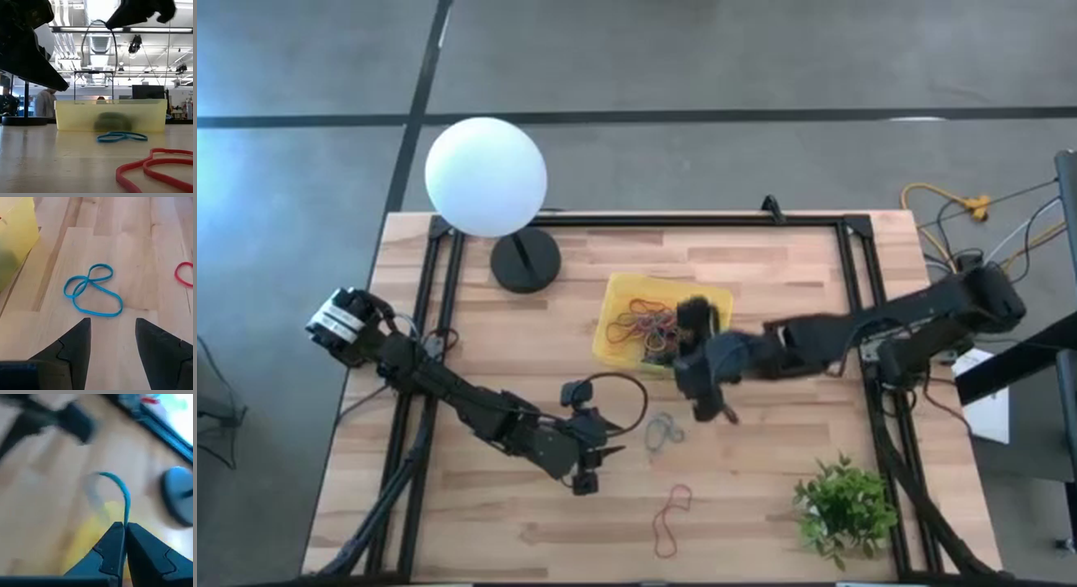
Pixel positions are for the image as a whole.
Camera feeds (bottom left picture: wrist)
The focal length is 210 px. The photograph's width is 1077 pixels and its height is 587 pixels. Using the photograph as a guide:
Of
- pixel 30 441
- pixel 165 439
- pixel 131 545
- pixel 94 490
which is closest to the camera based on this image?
pixel 131 545

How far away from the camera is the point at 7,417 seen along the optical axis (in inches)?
13.38

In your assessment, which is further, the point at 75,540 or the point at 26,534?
the point at 75,540

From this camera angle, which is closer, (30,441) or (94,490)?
(30,441)

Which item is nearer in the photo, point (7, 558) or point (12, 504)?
point (7, 558)

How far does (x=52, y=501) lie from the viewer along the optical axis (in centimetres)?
32.3

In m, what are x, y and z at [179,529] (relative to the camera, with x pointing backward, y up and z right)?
(-0.467, -0.087, 0.185)

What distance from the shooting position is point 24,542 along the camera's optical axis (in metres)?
0.278

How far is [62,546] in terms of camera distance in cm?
30.4

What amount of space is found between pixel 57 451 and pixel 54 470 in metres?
0.038

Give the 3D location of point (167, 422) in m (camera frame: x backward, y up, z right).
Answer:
(-0.606, 0.195, 0.203)

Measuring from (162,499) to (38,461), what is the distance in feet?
0.927

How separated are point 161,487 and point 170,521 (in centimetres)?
8.3

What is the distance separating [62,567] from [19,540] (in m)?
0.068

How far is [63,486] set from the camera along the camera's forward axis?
0.345m

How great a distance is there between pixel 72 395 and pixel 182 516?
1.142ft

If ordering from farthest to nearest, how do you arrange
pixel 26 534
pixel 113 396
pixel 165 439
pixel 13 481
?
1. pixel 165 439
2. pixel 113 396
3. pixel 13 481
4. pixel 26 534

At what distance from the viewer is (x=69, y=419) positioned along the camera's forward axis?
7.96 inches

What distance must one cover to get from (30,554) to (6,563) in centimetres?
2.9

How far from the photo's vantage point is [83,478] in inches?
14.77

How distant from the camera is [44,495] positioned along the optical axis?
0.321 metres

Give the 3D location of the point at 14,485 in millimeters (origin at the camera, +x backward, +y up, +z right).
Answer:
(-302, 7, -112)

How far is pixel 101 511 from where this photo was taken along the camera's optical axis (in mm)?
366
